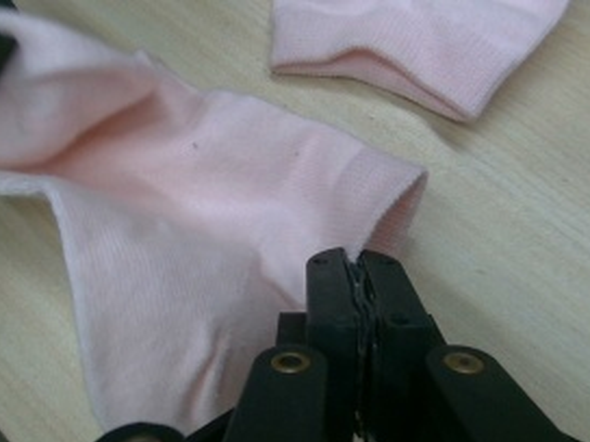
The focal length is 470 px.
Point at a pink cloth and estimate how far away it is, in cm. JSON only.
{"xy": [432, 48], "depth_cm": 12.5}
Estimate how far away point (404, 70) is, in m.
0.127
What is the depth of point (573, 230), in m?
0.120
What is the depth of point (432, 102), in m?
0.128
